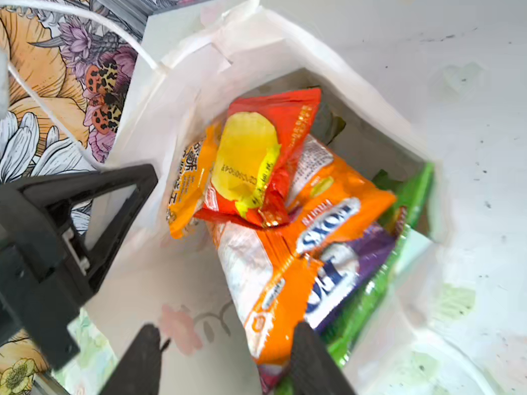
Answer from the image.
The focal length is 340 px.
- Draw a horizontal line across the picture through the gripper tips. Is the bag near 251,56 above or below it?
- In the picture, the bag near 251,56 is above the gripper tips.
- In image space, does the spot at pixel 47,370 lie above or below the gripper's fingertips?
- The spot at pixel 47,370 appears below the gripper's fingertips in the image.
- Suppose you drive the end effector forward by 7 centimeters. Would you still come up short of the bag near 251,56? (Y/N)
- Y
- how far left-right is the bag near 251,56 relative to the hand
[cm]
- 2.2 centimeters right, roughly.
